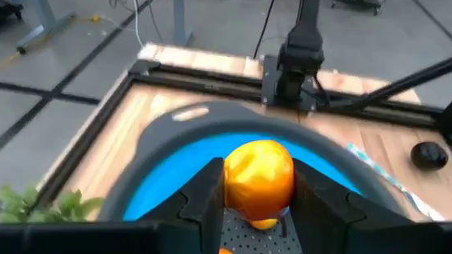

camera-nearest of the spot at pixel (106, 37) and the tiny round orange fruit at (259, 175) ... tiny round orange fruit at (259, 175)
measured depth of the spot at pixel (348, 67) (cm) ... 234
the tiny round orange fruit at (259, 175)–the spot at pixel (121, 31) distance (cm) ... 277
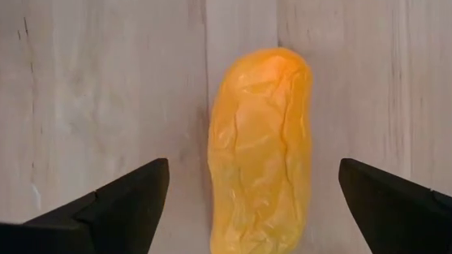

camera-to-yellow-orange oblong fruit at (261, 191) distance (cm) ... 12
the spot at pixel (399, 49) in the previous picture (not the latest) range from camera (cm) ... 268
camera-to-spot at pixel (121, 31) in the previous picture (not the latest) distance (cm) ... 250
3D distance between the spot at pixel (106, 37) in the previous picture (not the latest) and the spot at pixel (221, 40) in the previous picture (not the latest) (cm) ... 105
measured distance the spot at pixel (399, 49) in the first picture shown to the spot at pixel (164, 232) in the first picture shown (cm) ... 332
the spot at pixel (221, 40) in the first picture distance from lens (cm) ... 250
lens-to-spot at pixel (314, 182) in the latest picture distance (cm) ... 18
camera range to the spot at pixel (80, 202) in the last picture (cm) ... 7
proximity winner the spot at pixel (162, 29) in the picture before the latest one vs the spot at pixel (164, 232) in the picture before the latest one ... spot at pixel (164, 232) in the picture before the latest one
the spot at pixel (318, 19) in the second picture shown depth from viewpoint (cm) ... 18
